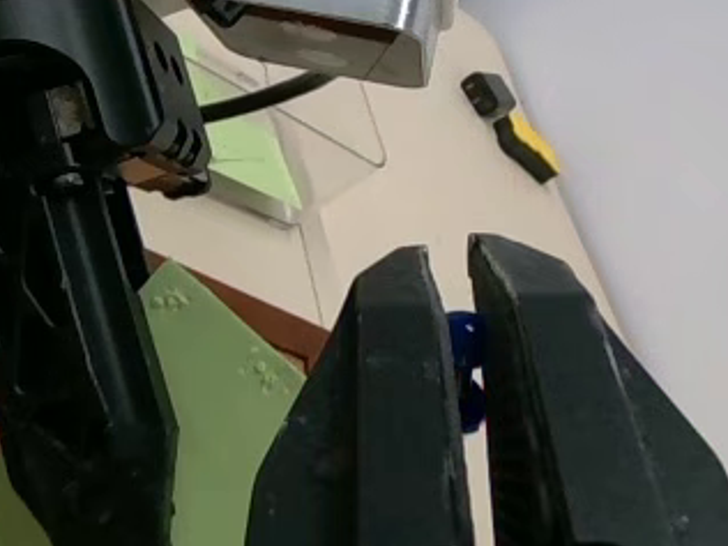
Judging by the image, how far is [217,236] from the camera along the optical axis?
38.3 cm

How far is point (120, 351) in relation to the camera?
145mm

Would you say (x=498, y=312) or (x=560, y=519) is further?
(x=498, y=312)

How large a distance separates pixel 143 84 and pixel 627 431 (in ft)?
0.341

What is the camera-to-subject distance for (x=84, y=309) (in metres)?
0.144

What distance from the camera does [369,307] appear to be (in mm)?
80

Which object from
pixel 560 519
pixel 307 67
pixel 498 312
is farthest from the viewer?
pixel 307 67

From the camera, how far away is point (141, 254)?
186 millimetres

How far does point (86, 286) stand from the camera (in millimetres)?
146

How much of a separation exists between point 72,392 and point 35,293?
0.67 inches

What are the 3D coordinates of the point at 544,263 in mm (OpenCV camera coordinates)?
(18, -1, 89)

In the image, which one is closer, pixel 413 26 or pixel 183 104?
pixel 413 26

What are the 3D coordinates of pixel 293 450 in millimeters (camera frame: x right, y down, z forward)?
(-5, 13, 71)

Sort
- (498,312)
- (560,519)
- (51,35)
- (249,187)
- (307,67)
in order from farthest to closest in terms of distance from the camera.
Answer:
(249,187)
(307,67)
(51,35)
(498,312)
(560,519)

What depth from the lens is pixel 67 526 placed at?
0.487 ft

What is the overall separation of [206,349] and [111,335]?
0.034m

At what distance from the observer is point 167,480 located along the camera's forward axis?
147 mm

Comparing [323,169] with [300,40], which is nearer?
[300,40]

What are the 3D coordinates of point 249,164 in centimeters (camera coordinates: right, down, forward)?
(-5.2, -5.0, 41.4)

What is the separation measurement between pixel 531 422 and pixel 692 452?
0.013 m

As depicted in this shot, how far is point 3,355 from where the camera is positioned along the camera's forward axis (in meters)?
0.147

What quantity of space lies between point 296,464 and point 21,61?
0.092 m
